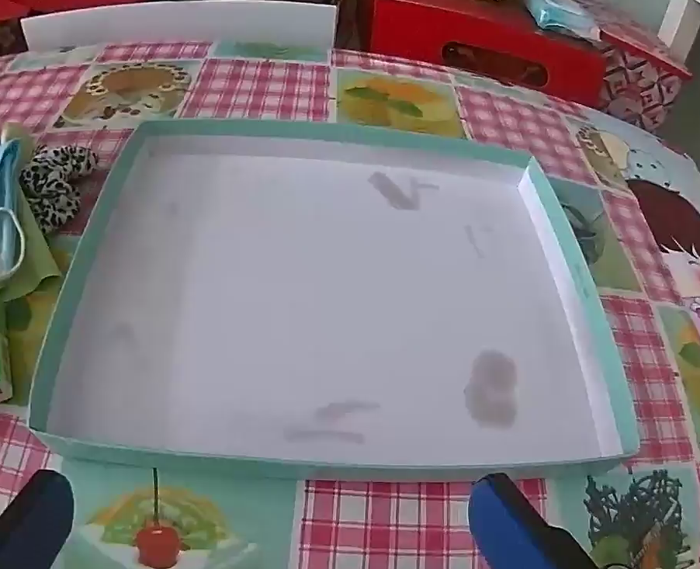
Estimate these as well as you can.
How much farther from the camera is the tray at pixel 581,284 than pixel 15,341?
Approx. 59 mm.

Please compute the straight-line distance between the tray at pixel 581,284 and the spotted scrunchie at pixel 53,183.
Approx. 336 mm.

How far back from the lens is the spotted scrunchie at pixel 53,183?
Approx. 254 mm.

